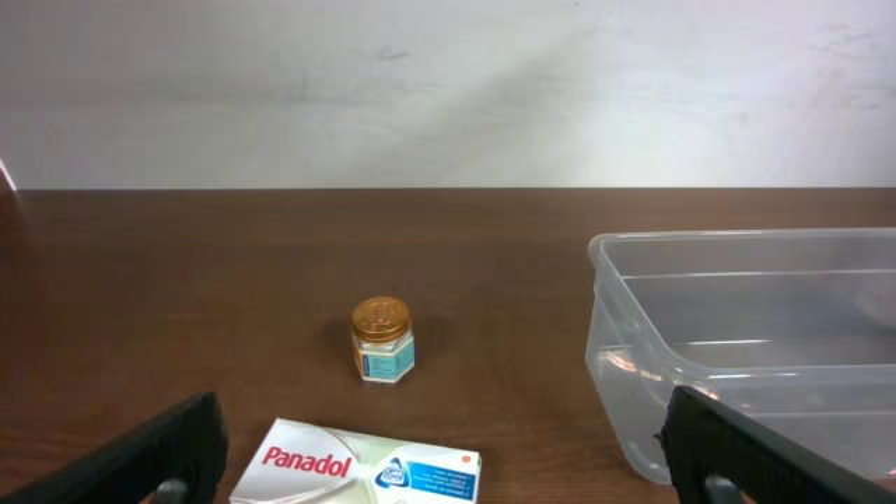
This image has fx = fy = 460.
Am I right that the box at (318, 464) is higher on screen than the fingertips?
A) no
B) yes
A
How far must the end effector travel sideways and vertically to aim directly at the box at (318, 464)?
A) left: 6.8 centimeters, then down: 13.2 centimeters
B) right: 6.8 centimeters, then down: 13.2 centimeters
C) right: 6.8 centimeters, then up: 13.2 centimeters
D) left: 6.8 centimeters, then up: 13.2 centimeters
A
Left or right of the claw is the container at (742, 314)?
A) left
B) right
B
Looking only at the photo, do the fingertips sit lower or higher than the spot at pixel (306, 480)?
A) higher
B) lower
A
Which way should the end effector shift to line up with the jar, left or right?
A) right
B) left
B
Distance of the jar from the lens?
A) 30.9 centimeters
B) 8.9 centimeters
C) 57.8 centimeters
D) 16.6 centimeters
A
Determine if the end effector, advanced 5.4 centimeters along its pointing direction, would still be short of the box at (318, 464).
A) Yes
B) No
A
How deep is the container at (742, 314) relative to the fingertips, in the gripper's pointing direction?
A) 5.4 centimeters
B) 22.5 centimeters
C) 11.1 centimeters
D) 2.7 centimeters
B
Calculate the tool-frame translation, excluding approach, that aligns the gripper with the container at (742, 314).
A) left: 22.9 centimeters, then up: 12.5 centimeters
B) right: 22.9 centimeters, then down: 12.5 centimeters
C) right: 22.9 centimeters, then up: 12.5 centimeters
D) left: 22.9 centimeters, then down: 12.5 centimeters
B
